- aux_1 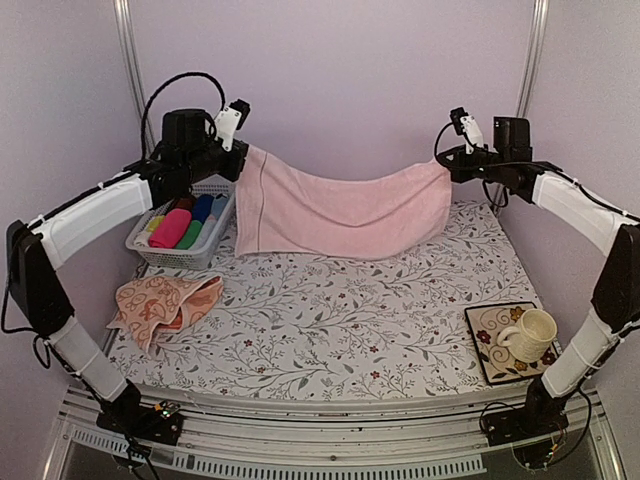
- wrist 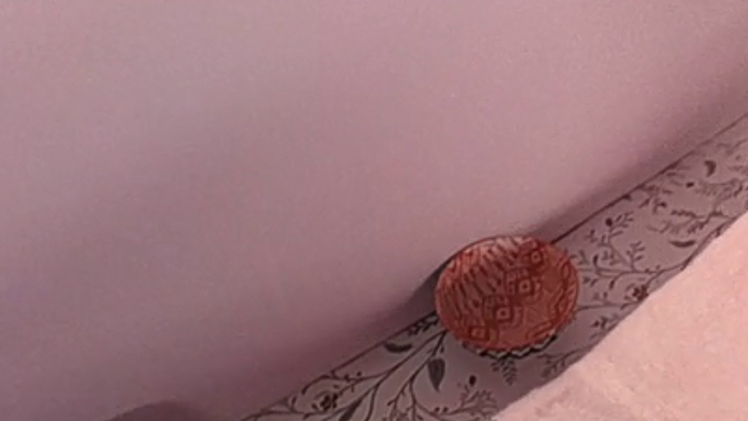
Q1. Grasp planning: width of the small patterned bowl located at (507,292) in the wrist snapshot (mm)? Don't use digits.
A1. one hundred sixteen millimetres

